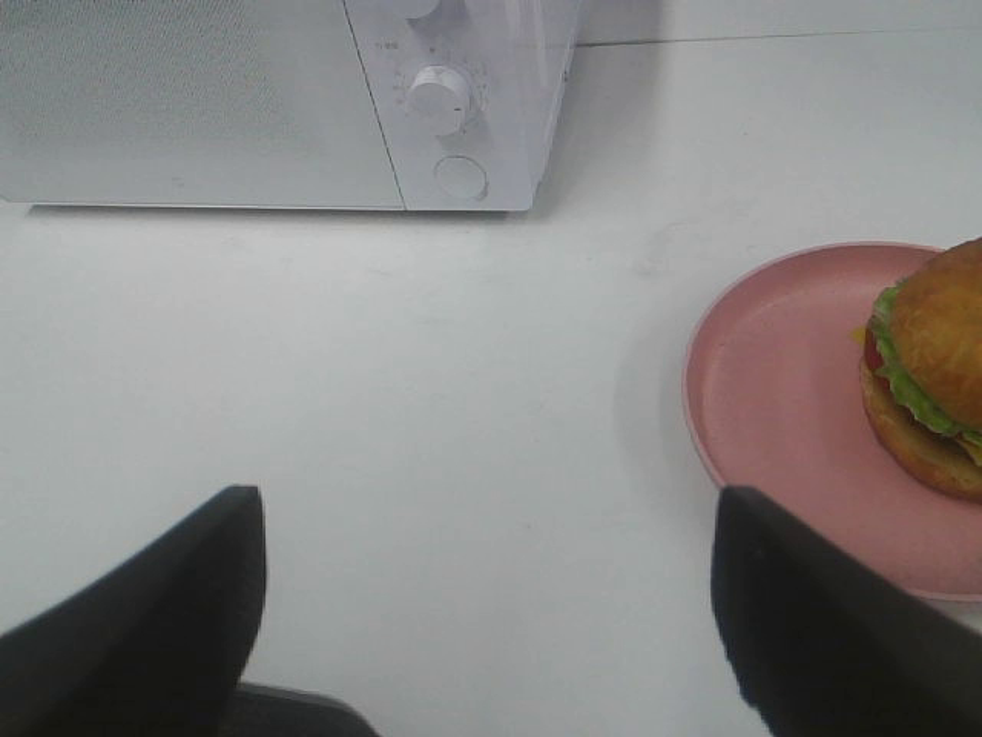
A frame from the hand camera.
Input: Which side border of the image, left or right, has more space between it and the burger? Return JSON.
Output: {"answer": "left"}
Input: Would the horizontal pixel coordinate of the centre be larger than that of the pink plate at column 775, row 415? Return JSON.
Output: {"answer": "no"}
